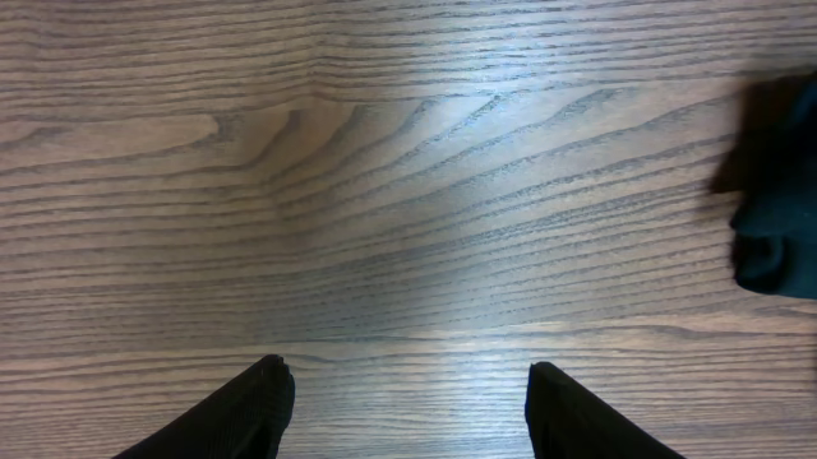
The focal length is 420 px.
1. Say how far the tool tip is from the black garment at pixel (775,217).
Around 205 mm
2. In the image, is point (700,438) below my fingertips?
Yes
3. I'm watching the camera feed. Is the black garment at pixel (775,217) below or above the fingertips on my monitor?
Above
